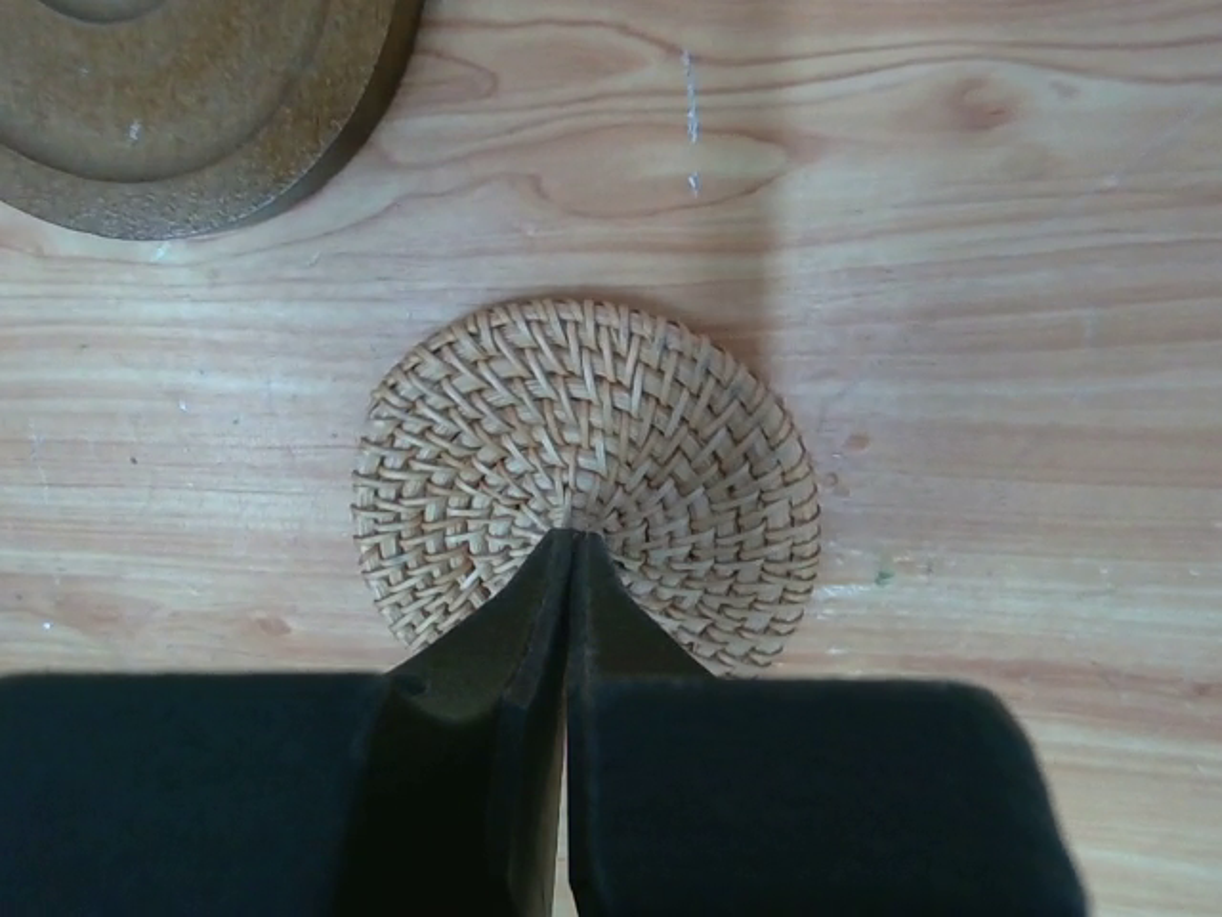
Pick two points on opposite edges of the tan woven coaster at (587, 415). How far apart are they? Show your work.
Actual size ≈ 9.3 cm
Edges: (358, 465), (815, 497)
Apparent size = √((815 − 358)² + (497 − 465)²) = 458 px
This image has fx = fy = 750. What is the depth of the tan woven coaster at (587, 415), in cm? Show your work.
Depth = focal length × actual size / apparent size = 750 × 9.3 / 458 = 15.2 cm
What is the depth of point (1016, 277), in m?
0.129
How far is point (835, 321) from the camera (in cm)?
13.5
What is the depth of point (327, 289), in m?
0.145
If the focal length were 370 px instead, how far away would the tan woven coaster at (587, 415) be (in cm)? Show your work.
Depth = focal length × actual size / apparent size = 370 × 9.3 / 458 = 7.5 cm
